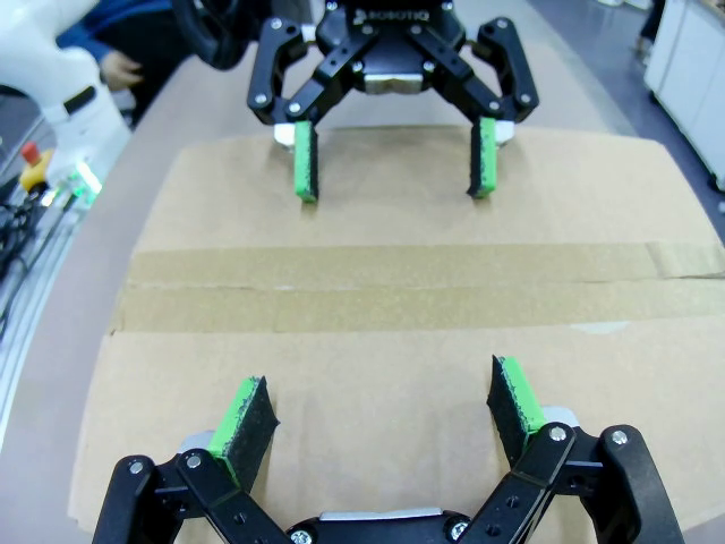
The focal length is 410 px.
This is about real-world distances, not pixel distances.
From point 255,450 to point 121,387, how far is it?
9.4 cm

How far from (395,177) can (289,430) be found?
0.503ft

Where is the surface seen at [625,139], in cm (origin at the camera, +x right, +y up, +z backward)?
(18.3, 9.8, -23.5)

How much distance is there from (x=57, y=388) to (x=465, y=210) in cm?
34.0

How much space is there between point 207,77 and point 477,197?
1.655 ft

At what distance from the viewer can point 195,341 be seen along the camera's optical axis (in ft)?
0.604

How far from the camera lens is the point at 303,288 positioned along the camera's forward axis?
0.197 metres

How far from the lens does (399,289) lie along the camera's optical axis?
0.192 m

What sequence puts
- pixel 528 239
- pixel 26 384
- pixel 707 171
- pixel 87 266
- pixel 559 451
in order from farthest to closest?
1. pixel 707 171
2. pixel 87 266
3. pixel 26 384
4. pixel 528 239
5. pixel 559 451

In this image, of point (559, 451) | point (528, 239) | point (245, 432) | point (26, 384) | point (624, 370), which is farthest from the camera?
point (26, 384)

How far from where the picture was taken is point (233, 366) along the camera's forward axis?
17.4cm

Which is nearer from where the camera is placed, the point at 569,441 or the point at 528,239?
the point at 569,441

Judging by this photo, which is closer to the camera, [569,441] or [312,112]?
[569,441]

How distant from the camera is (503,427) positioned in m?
0.124

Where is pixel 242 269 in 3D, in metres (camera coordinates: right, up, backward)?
(-0.063, 0.006, -0.209)

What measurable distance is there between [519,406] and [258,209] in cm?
18.0

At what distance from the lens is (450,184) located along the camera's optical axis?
22.8 centimetres

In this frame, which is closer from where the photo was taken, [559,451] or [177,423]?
[559,451]

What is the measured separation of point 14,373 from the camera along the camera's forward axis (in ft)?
1.311

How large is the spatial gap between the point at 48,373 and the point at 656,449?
0.419m

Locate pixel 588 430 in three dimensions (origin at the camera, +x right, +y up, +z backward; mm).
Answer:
(88, -58, -137)

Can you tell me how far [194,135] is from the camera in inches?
17.50

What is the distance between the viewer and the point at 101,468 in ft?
0.465
